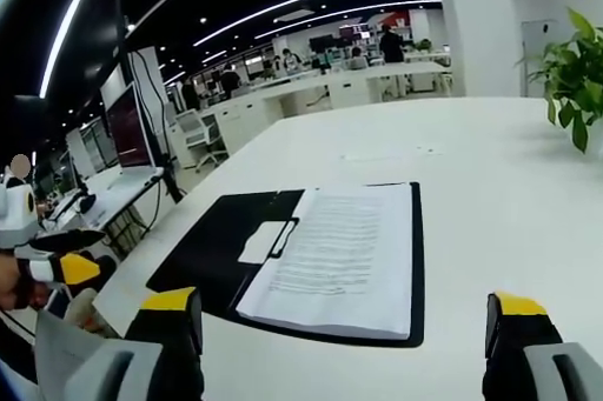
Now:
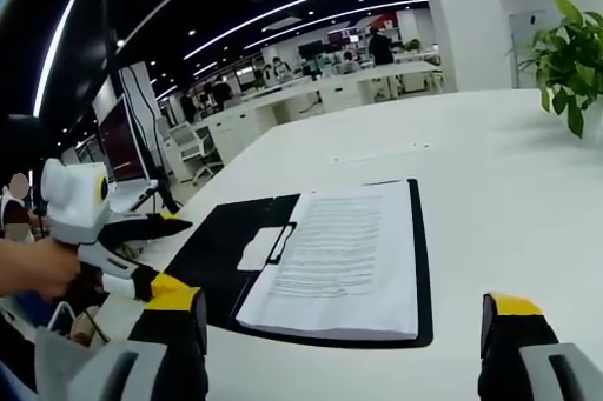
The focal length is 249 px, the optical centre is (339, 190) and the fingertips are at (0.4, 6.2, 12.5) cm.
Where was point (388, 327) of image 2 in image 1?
[382, 327]
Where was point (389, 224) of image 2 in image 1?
[388, 225]
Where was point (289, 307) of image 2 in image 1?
[287, 301]
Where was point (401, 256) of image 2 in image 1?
[398, 258]
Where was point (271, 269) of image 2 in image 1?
[272, 264]
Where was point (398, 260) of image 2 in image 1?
[395, 262]
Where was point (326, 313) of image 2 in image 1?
[324, 309]
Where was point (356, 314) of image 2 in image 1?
[352, 312]
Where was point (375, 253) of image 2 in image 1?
[373, 254]
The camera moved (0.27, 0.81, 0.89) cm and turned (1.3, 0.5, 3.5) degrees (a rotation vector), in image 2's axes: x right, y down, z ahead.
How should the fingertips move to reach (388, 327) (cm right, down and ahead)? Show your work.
Same point in image 1: (382, 327)
Lens distortion: too large to triangulate
Estimated depth ≈ 21.5 cm
Right of the camera ≈ 4.8 cm
Down from the camera ≈ 13.6 cm
Offset = (right, down, depth) − fingertips = (4.8, 13.6, 21.5) − (0.4, 6.2, 12.5) = (4.4, 7.4, 9.0) cm
Is that point where the fingertips would close? no
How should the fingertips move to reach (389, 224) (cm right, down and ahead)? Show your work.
Same point in image 1: (388, 225)
Lens distortion: small
Without the rotation = (388, 225) rotated by (-1.3, -0.5, -3.5) degrees = (388, 228)
Disparity in y = 228 − 224 = 4 px, too small to triangulate
Estimated depth ≈ 35.7 cm
Right of the camera ≈ 7.3 cm
Down from the camera ≈ 5.0 cm
Offset = (right, down, depth) − fingertips = (7.3, 5.0, 35.7) − (0.4, 6.2, 12.5) = (6.9, -1.2, 23.2) cm
Is that point where the fingertips would close? no
